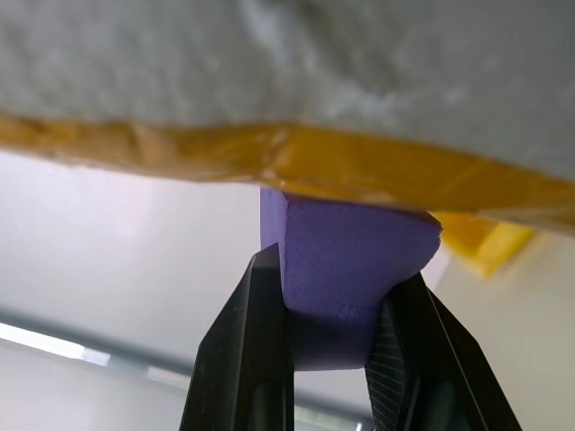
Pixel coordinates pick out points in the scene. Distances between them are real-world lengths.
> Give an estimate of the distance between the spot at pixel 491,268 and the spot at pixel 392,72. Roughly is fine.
Roughly 44 cm
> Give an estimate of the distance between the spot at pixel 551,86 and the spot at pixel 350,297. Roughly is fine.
Roughly 4 cm
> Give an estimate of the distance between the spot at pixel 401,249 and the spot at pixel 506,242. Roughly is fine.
Roughly 40 cm
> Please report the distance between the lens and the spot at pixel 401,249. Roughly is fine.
Roughly 7 cm
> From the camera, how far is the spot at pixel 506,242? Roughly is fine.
Roughly 41 cm
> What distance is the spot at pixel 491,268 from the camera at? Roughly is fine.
Roughly 43 cm
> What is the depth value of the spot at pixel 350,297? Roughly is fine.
Roughly 7 cm
